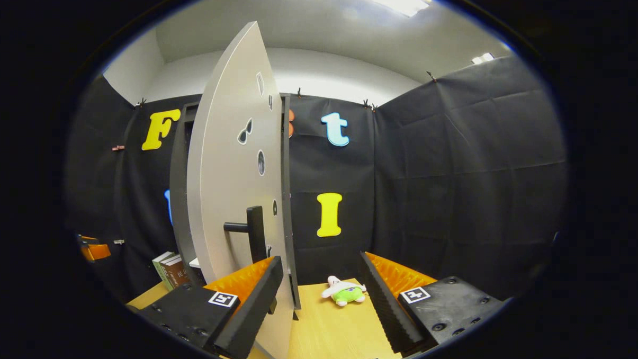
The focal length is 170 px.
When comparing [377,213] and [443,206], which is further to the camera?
[377,213]

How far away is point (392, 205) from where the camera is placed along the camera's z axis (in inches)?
17.23

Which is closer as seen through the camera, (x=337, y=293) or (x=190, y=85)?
(x=337, y=293)

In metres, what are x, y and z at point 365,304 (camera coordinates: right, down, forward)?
(0.091, 0.270, 0.233)

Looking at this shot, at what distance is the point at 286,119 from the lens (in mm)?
203

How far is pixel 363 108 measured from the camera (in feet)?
1.772

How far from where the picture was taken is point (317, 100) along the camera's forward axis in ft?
1.590

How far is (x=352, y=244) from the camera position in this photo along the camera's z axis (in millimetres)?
465

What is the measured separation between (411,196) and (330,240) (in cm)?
25.6

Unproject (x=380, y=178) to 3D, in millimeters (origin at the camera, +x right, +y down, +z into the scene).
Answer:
(186, -4, 492)

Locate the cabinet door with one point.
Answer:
(230, 159)

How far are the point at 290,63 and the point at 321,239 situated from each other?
799 mm

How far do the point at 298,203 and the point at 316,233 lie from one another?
0.105m

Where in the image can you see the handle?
[255, 233]

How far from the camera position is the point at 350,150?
494 millimetres

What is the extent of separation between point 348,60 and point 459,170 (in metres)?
0.837

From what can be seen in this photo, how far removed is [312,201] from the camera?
44.2cm

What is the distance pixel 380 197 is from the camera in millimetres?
482

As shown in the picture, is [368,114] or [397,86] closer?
[368,114]
